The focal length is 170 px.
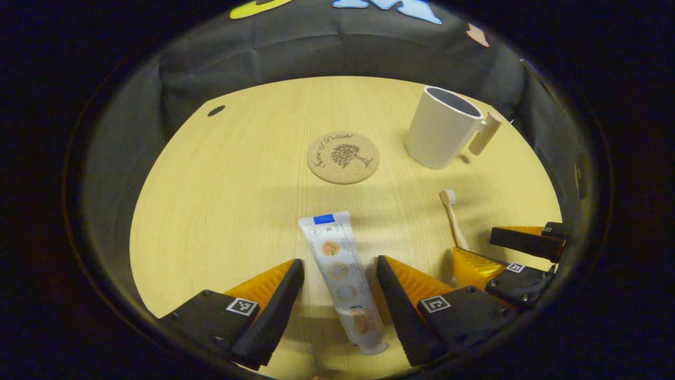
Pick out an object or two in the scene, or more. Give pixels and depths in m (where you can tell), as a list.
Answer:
- pale wood-grain desktop [237,179]: 0.204 m
- toothpaste [341,279]: 0.138 m
- black cloth wall [337,58]

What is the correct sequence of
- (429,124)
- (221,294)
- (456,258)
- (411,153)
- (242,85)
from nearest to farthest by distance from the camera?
1. (221,294)
2. (456,258)
3. (429,124)
4. (411,153)
5. (242,85)

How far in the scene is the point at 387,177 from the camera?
0.206 meters

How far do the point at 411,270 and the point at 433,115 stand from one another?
18.4 centimetres

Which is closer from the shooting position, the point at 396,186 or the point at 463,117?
the point at 463,117

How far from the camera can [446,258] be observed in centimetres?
15.0

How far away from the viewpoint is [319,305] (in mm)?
130

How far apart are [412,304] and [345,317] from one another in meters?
0.083

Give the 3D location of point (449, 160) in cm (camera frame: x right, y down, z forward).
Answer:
(15.8, -5.4, 19.6)

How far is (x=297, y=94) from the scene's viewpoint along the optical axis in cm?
32.4

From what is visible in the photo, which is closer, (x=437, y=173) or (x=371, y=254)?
(x=371, y=254)

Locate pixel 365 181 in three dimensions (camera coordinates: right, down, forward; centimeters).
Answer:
(3.4, -1.7, 20.2)

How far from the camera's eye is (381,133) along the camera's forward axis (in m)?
0.247

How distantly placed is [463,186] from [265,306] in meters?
0.276

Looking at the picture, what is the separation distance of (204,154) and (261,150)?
13.0 centimetres

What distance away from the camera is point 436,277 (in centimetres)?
14.0

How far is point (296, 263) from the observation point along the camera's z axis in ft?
0.451

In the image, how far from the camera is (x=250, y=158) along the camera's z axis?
0.730ft
